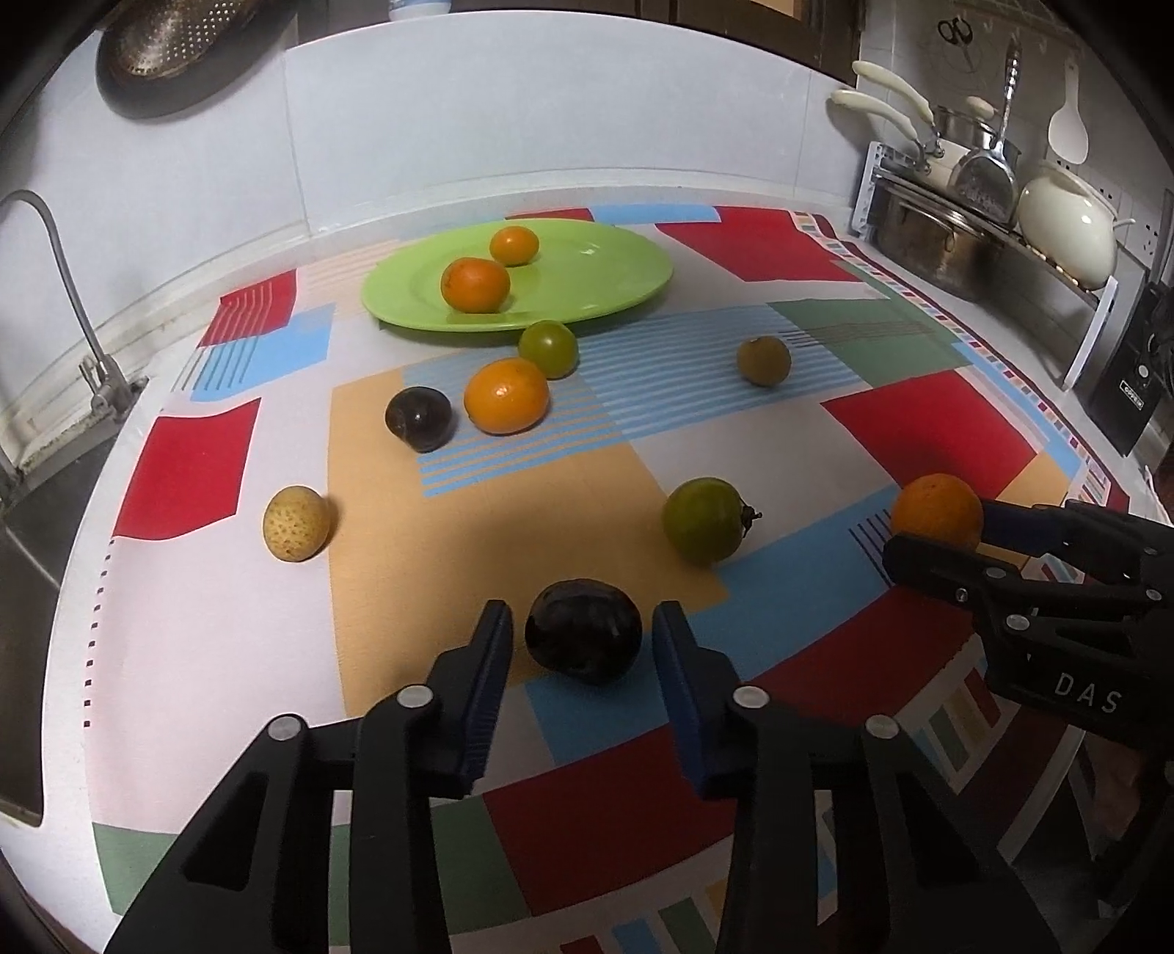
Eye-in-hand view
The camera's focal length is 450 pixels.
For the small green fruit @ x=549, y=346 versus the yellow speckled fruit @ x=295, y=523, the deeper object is the small green fruit.
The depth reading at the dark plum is 4.2 in.
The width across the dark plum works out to 1.2 in.
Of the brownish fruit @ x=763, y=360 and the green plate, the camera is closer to the brownish fruit.
